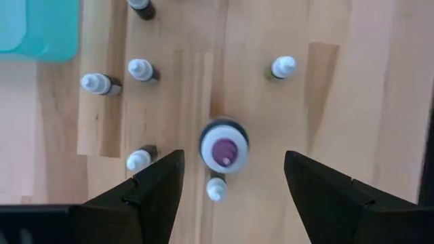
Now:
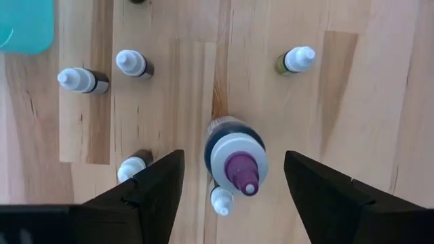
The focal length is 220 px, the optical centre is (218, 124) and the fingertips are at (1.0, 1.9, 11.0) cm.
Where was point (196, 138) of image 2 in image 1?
[196, 135]
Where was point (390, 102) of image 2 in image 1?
[369, 106]
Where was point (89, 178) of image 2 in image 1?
[102, 170]
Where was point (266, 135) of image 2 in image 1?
[255, 133]
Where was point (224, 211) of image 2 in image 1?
[217, 196]
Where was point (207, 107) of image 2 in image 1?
[205, 108]
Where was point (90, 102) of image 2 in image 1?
[105, 102]
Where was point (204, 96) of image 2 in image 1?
[203, 98]
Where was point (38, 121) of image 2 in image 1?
[61, 120]
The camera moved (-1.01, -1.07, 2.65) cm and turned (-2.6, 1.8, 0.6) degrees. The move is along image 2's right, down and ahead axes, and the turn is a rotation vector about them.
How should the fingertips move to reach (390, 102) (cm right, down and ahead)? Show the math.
In image 1: (369, 106)
Lens distortion: small
Without the rotation = (369, 106) rotated by (2.6, -1.8, -0.6) degrees = (359, 95)
Parallax in x = 359 - 390 = -31 px
Pixels from centre = 359 - 218 = 141 px
Depth = (focal length * move right - pixels from centre * move ahead) / parallax = (220 * (-1.01) - 141 * 2.65) / (-31) = (-222.2 - 373.65) / (-31) = -595.85 / (-31) = 19.2 cm
Right of the camera ~ 15.2 cm
Down from the camera ~ -2.0 cm
Offset = (right, down, depth) - fingertips = (15.2, -2.0, 19.2) - (1.0, 1.9, 11.0) = (14.2, -3.9, 8.2) cm
Between the fingers? no
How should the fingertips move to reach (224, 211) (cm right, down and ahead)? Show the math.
In image 1: (217, 196)
Lens distortion: small
Without the rotation = (217, 196) rotated by (2.6, -1.8, -0.6) degrees = (211, 185)
Parallax in y = 185 - 211 = -26 px
Pixels from centre = 185 - 124 = 61 px
Depth = (focal length * move down - pixels from centre * move ahead) / parallax = (220 * (-1.07) - 61 * 2.65) / (-26) = (-235.4 - 161.65) / (-26) = -397.05 / (-26) = 15.3 cm
Right of the camera = (x - centre x) * depth / focal length = (224 - 218) * 15.3 / 220 = 0.4 cm
Down from the camera = (y - centre y) * depth / focal length = (211 - 124) * 15.3 / 220 = 6.1 cm
Offset = (right, down, depth) - fingertips = (0.4, 6.1, 15.3) - (1.0, 1.9, 11.0) = (-0.6, 4.2, 4.3) cm
Between the fingers? no
